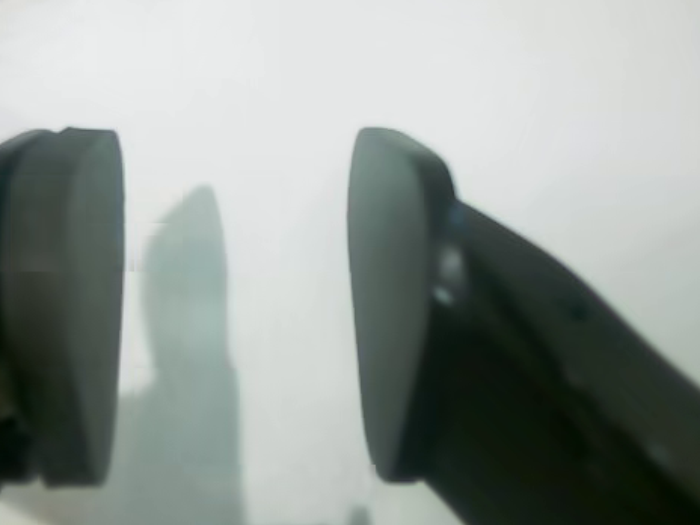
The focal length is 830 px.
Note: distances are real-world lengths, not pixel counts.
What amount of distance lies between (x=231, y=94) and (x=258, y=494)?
3.52 inches

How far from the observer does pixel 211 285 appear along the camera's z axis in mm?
172

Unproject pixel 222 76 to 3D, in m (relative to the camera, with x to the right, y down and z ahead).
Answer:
(-0.026, -0.037, 0.163)

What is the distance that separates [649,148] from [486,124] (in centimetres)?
5.1

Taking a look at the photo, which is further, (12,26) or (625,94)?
(625,94)

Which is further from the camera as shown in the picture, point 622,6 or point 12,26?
point 622,6

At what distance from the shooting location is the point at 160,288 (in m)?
0.167

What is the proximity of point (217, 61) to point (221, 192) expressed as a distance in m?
0.026

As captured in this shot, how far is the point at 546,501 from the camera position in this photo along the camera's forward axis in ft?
0.239

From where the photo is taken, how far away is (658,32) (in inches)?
8.31

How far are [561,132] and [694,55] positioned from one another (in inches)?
1.75

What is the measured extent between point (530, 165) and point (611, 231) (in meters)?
0.033

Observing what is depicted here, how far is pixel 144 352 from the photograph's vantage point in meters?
0.168

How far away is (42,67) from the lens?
5.80 inches

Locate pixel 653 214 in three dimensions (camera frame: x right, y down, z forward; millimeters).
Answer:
(79, -13, 224)

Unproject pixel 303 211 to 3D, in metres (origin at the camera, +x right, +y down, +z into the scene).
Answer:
(-0.010, -0.011, 0.178)

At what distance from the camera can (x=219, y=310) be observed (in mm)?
174

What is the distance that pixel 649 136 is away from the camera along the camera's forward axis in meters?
0.217

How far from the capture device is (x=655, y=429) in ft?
0.210

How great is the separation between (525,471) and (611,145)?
0.154m
